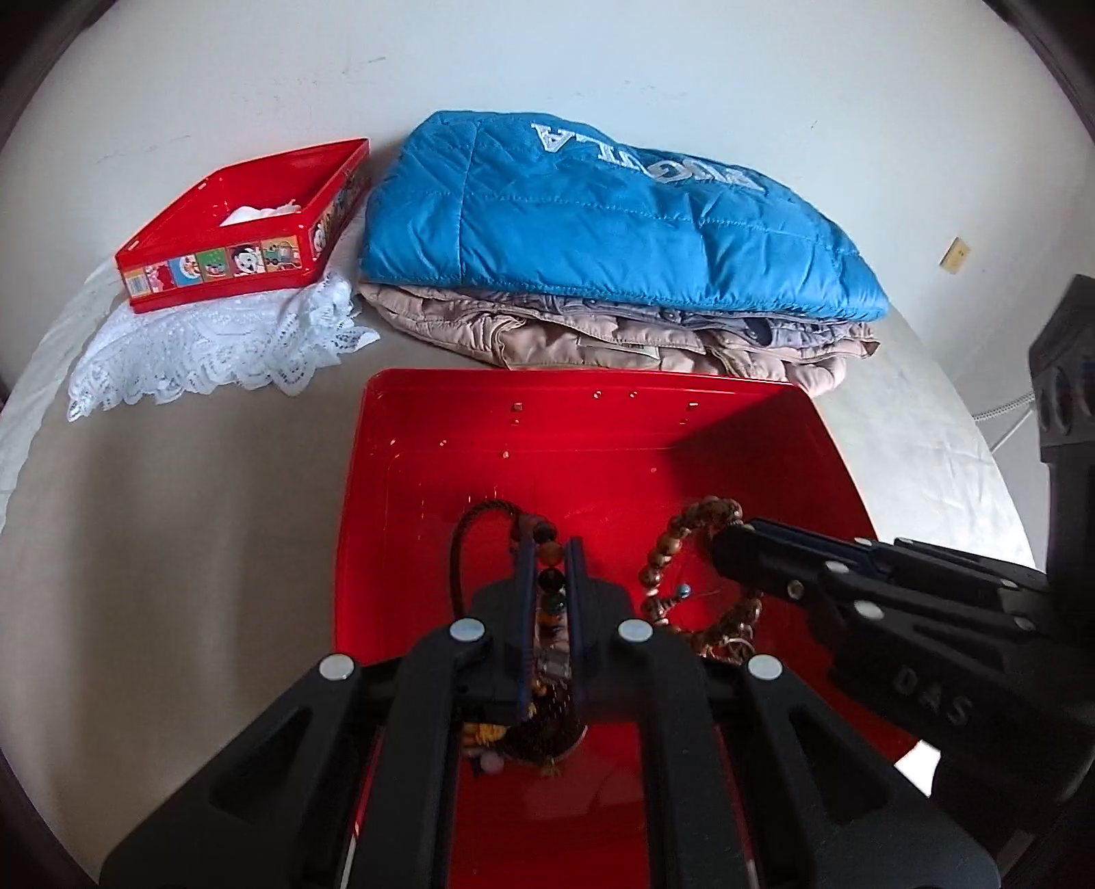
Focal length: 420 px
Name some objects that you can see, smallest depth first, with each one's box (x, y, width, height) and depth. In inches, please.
- blue quilted jacket: [361, 111, 527, 210]; 9.7 in
- red plastic bin: [335, 370, 579, 519]; 10.0 in
- beige folded jacket: [359, 282, 518, 115]; 11.1 in

